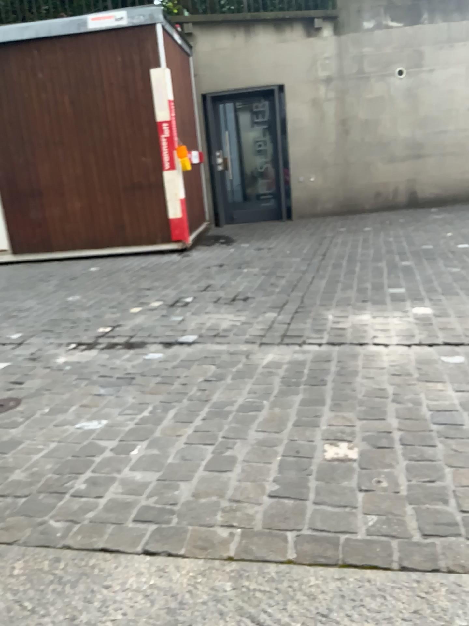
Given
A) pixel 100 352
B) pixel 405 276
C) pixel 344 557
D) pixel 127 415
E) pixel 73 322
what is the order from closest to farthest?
pixel 344 557, pixel 127 415, pixel 100 352, pixel 73 322, pixel 405 276

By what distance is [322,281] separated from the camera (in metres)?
4.07

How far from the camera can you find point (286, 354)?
102 inches

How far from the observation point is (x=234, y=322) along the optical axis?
325cm

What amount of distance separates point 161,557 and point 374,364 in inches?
56.7

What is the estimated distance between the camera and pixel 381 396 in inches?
78.0

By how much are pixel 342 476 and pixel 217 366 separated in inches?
44.3

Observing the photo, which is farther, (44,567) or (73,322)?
(73,322)

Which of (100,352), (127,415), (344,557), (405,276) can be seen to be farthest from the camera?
(405,276)

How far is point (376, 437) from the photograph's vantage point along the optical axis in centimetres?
165

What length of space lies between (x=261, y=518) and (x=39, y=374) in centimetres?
164

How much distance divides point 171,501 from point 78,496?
0.27 metres

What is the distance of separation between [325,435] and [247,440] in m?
0.25

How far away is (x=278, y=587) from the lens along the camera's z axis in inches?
42.0

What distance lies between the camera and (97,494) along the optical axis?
4.77 feet

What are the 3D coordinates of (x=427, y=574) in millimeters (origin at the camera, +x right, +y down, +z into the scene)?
(392, 542, 1062)

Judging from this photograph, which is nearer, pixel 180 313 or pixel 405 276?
pixel 180 313

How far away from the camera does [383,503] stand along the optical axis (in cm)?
130

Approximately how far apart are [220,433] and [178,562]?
25.0 inches

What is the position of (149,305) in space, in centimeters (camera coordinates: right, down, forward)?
(-62, 0, 384)

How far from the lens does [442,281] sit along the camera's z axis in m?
3.78

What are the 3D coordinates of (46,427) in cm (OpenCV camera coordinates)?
(-68, 45, 192)
